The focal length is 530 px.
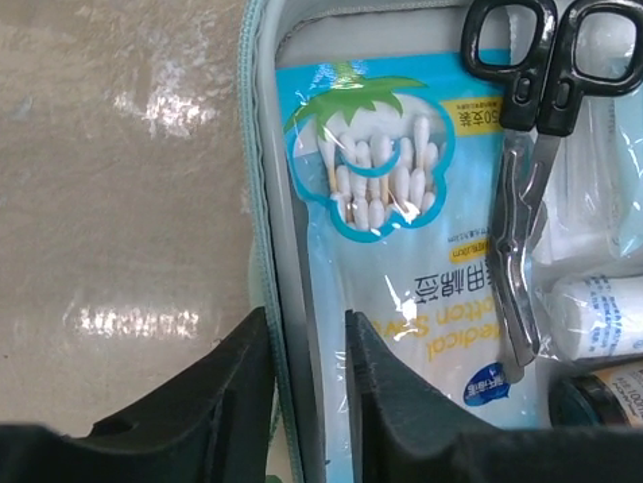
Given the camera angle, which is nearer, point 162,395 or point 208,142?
point 162,395

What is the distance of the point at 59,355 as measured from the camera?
0.679 ft

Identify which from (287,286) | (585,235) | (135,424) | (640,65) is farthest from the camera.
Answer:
(585,235)

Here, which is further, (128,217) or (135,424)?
(128,217)

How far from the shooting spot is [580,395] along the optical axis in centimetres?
19.2

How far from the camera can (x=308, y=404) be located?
0.14m

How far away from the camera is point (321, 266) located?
0.18 m

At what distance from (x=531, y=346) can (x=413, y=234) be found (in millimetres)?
66

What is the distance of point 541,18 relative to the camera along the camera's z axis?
16.7cm

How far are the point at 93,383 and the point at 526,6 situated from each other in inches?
8.30

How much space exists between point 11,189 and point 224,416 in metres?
0.16

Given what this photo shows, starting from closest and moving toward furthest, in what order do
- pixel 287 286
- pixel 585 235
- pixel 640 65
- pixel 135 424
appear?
pixel 135 424, pixel 287 286, pixel 640 65, pixel 585 235

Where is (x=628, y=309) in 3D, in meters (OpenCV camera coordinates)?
(0.112, 0.025, 0.187)

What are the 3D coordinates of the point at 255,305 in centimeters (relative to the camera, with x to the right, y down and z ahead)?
(-2.6, 2.5, 21.1)

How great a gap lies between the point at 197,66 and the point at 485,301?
0.14m

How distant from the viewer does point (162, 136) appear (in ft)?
0.65

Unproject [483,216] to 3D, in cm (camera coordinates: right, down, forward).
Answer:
(5.9, -0.9, 18.8)

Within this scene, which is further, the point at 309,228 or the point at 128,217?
the point at 128,217

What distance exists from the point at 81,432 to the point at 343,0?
191 millimetres

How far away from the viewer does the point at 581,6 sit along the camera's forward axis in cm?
16.2

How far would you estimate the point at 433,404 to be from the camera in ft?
0.27

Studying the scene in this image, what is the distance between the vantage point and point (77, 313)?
20.5 centimetres

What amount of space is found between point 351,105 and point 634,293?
0.405ft
